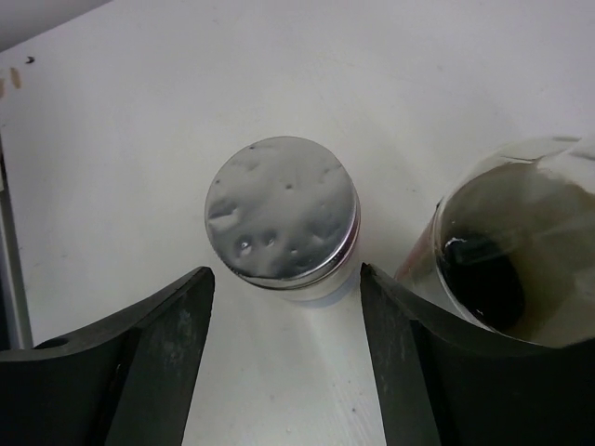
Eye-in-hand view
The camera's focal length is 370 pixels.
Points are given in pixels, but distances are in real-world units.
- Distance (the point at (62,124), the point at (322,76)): 25.2cm
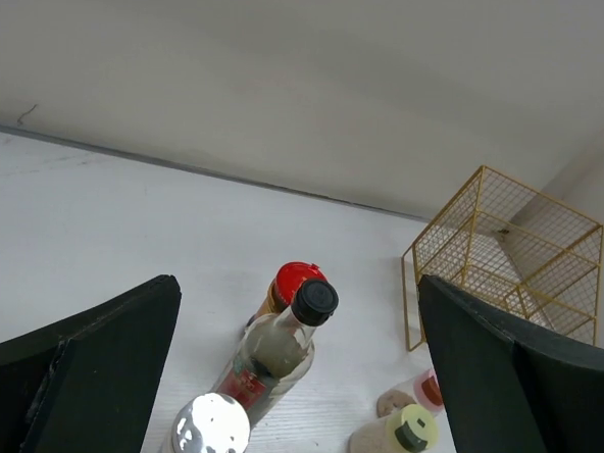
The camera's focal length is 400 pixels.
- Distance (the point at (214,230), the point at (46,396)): 56.1cm
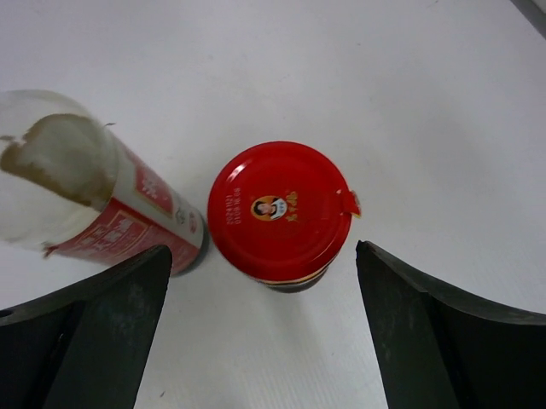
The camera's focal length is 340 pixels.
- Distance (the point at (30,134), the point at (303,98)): 24.5cm
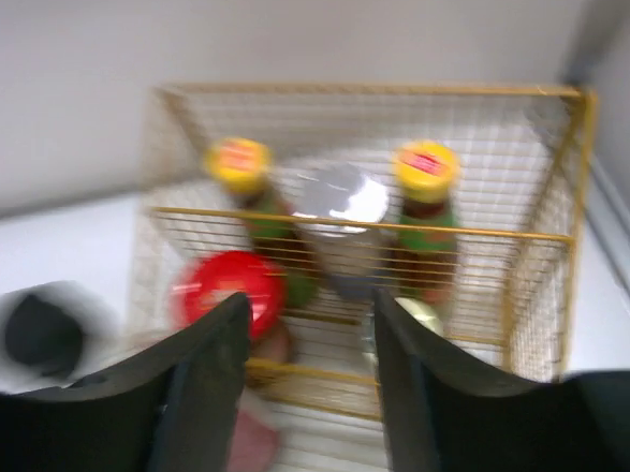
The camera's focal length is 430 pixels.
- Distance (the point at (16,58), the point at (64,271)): 23.9cm
